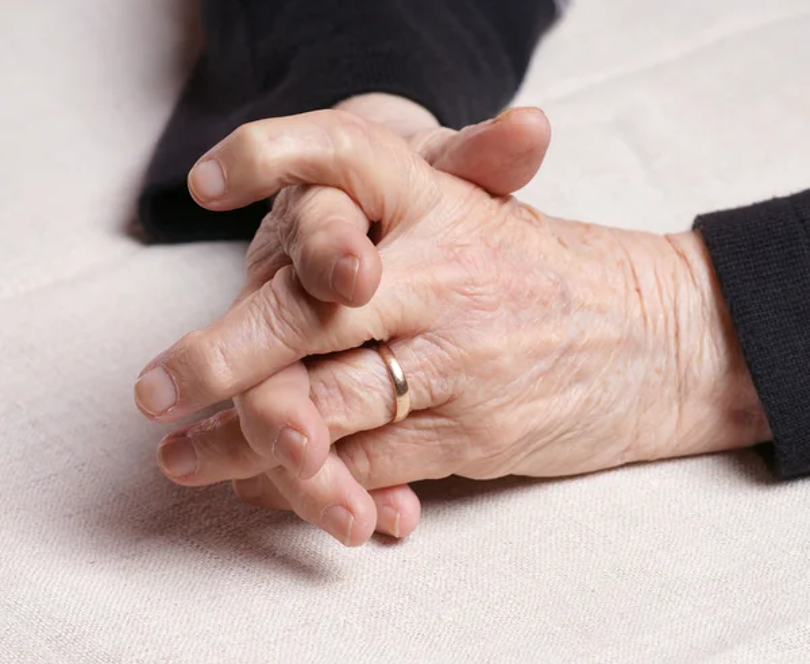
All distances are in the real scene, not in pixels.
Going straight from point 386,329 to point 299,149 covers 5 centimetres.
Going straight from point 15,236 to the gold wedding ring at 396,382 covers 20 centimetres.
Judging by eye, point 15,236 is 55 centimetres from the camera.
